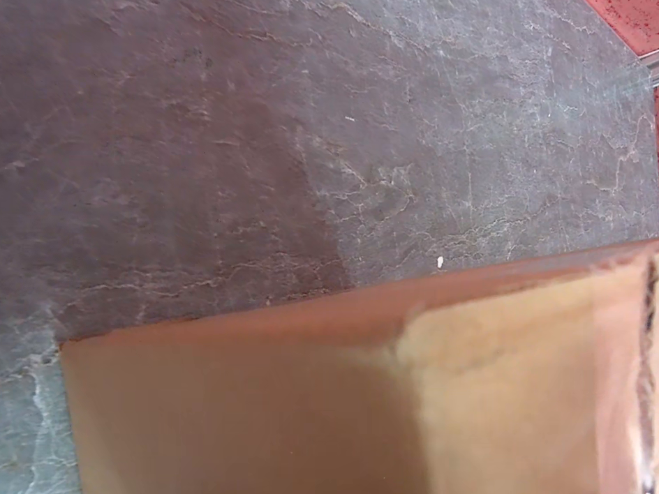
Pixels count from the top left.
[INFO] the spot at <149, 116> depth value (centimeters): 20.2
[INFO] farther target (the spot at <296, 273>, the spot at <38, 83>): spot at <296, 273>
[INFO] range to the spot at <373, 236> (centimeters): 26.3
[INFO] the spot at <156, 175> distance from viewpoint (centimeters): 20.0
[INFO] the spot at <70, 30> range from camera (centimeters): 19.1
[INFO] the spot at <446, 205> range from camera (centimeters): 30.4
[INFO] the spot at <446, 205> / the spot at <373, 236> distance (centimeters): 6.9
